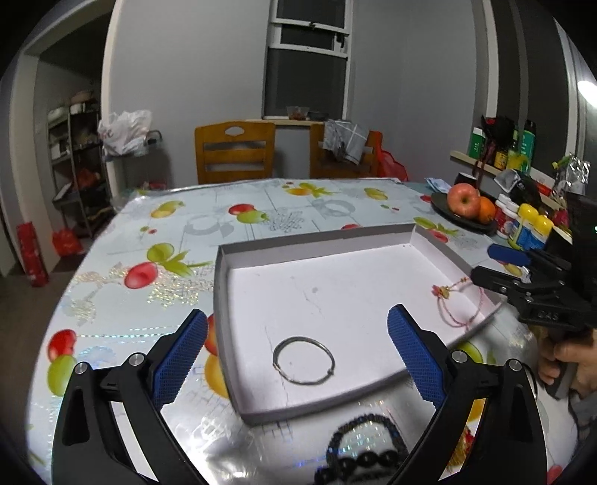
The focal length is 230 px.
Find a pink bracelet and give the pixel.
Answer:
(460, 304)

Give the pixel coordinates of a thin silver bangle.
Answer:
(303, 360)

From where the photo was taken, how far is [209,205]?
440mm

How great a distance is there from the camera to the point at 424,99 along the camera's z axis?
3.284 ft

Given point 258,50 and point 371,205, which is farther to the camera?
point 258,50

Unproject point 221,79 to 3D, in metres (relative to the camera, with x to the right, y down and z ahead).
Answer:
(-0.411, -0.884, 0.931)

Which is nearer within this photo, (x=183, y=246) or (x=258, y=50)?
(x=183, y=246)

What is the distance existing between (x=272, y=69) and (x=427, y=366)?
146.9 centimetres

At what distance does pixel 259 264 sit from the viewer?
281mm

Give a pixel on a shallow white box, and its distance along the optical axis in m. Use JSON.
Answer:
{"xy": [373, 239], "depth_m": 0.320}

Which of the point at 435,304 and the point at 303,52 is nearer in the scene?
the point at 435,304

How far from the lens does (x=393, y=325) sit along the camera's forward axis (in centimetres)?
10.5

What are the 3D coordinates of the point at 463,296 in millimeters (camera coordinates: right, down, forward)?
(219, 66, 245)

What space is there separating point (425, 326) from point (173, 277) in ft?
0.97

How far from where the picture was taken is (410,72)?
1.03 metres

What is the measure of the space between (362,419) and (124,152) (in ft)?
3.95

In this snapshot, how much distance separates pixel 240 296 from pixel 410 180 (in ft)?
4.53

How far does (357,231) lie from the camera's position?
0.31 meters

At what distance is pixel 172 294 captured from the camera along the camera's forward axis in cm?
22.9

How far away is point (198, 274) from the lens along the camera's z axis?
0.867 ft
